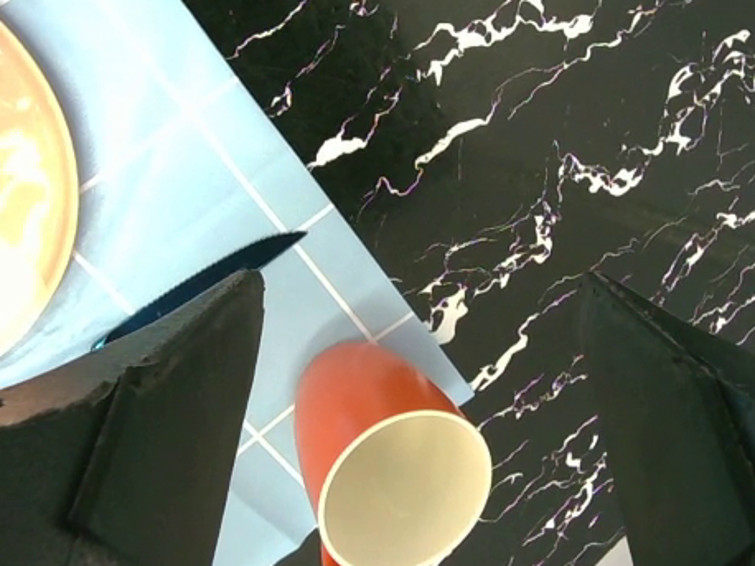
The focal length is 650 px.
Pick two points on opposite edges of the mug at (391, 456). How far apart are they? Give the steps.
True size ≈ 8.3 cm
Edges: (302, 478), (481, 436)
Apparent size = sqrt((481 - 302)^2 + (478 - 436)^2) = 184 px
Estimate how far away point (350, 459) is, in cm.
32.2
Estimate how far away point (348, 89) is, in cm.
34.0
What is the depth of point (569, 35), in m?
0.384
